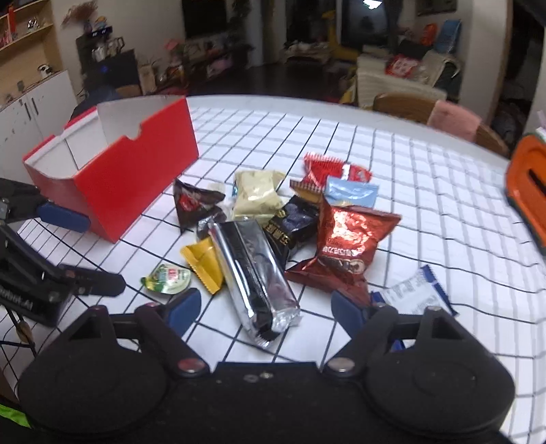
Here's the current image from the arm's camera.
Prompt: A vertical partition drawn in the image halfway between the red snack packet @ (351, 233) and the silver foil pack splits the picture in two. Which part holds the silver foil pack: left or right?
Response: Left.

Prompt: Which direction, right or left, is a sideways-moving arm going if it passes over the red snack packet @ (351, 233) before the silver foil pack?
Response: Left.

